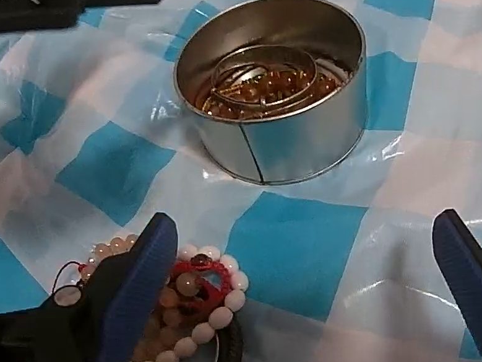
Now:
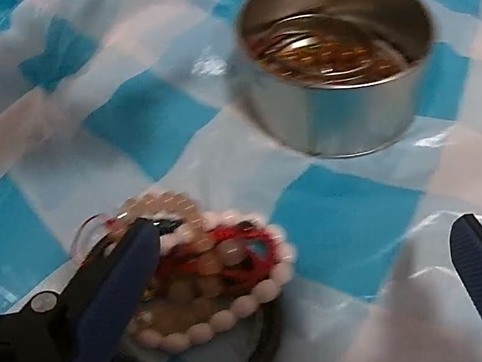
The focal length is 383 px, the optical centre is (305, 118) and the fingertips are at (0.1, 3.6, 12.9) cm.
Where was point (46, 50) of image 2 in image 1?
[21, 113]
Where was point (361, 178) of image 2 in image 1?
[310, 200]
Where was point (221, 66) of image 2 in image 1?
[174, 109]
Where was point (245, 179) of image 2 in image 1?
[201, 214]
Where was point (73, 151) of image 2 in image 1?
[50, 206]
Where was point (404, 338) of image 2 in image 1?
[357, 352]
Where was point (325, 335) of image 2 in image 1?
[280, 354]
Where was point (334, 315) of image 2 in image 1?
[288, 335]
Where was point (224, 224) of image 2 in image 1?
[182, 258]
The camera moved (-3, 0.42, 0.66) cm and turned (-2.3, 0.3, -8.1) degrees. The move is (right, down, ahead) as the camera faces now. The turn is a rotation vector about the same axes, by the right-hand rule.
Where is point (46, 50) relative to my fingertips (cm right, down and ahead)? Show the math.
Same point in image 1: (21, 113)
Lens distortion: too large to triangulate
Estimated depth ≈ 22.6 cm
Right of the camera ≈ -18.6 cm
Down from the camera ≈ -4.9 cm
Offset = (right, down, depth) − fingertips = (-18.6, -4.9, 22.6) − (0.1, 3.6, 12.9) = (-18.7, -8.5, 9.7) cm
Between the fingers? no
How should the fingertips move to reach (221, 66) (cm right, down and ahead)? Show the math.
Same point in image 1: (174, 109)
Lens distortion: small
Without the rotation = (174, 109) rotated by (2.3, -0.3, 8.1) degrees = (175, 75)
Shift in x = 175 − 221 = -46 px
Pixels from centre = 175 − 305 = -130 px
Depth = (focal length × move right − pixels from centre × move ahead) / shift = (383 × (-3) − (-130) × 0.66) / (-46) = (-1149 − (-85.8)) / (-46) = -1063.2 / (-46) = 23.1 cm
Right of the camera ≈ -5.2 cm
Down from the camera ≈ -3.2 cm
Offset = (right, down, depth) − fingertips = (-5.2, -3.2, 23.1) − (0.1, 3.6, 12.9) = (-5.3, -6.8, 10.2) cm
Between the fingers? no
